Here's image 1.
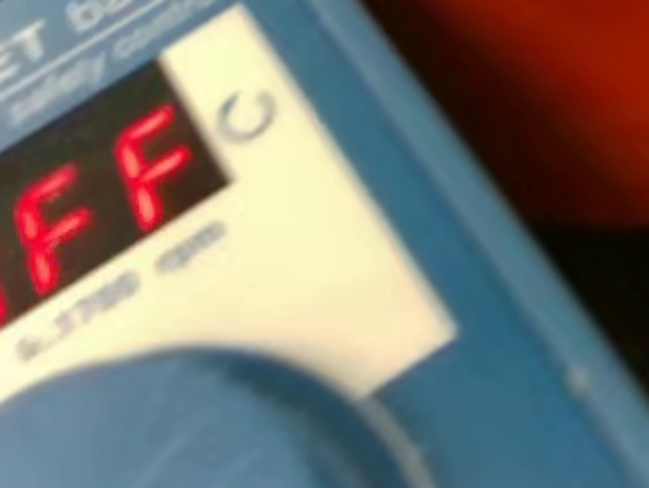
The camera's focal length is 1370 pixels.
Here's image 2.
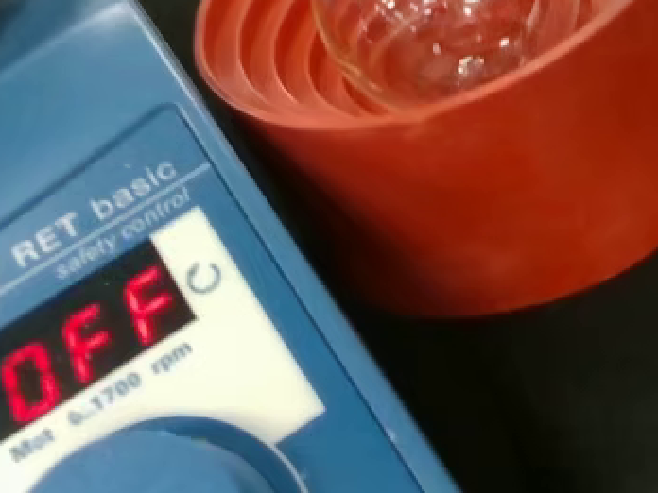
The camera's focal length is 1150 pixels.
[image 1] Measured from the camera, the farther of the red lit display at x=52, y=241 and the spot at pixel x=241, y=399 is the red lit display at x=52, y=241.
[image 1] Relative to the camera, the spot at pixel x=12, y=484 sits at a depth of 3.7 inches.
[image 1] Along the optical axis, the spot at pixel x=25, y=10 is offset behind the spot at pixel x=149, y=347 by 0.8 inches.
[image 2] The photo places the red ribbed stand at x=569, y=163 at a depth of 7.2 inches.
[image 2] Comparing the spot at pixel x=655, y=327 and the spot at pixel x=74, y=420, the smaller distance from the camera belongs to the spot at pixel x=74, y=420.
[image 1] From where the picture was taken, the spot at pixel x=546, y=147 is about 6.1 inches away.
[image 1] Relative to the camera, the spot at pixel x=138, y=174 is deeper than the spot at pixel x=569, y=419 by 0.8 inches.
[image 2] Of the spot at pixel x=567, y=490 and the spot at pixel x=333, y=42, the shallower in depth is the spot at pixel x=567, y=490.
